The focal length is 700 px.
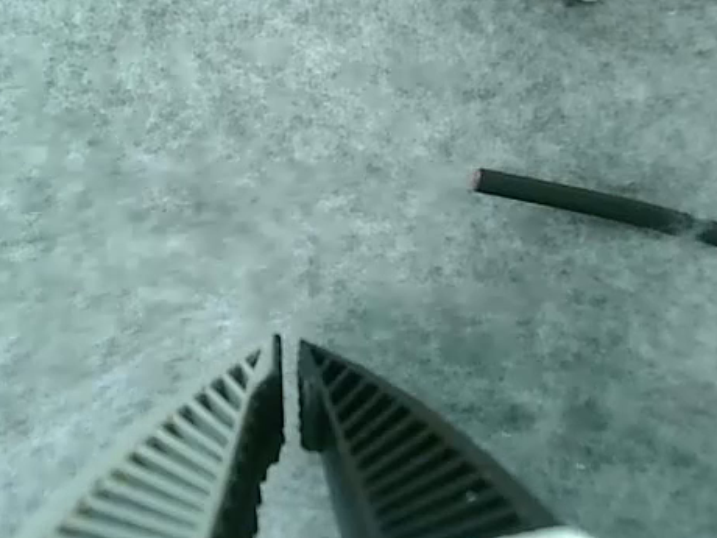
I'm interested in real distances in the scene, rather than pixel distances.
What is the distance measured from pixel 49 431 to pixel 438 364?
0.276 feet

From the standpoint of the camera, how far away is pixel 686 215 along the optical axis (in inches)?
6.13

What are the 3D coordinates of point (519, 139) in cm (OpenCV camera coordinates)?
(3.8, -3.0, 16.2)

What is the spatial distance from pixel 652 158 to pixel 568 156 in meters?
0.019

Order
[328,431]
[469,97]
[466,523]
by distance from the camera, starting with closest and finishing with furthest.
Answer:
1. [466,523]
2. [328,431]
3. [469,97]

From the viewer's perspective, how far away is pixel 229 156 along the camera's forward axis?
165mm

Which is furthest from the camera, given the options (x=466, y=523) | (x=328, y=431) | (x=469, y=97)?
(x=469, y=97)

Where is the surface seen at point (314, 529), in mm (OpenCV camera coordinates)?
(-9, 52, 145)

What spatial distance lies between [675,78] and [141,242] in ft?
0.426

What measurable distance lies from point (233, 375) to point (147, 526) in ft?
0.113

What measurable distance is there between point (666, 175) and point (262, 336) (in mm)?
97

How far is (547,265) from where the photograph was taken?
0.155m

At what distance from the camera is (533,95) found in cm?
16.4

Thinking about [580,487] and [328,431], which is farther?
[580,487]

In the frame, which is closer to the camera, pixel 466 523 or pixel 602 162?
pixel 466 523

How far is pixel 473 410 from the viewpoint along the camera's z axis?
14.9cm

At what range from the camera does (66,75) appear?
17.1cm

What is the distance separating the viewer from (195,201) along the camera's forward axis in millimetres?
163

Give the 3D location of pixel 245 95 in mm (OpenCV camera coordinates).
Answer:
(-27, -42, 168)

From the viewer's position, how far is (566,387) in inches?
5.86

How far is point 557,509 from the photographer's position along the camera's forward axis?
14.4cm

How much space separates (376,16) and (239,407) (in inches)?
4.23
